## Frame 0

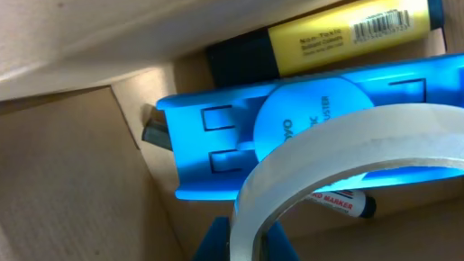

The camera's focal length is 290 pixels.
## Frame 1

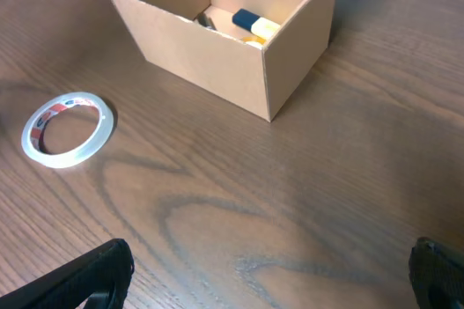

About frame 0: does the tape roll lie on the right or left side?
right
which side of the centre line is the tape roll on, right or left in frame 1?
left
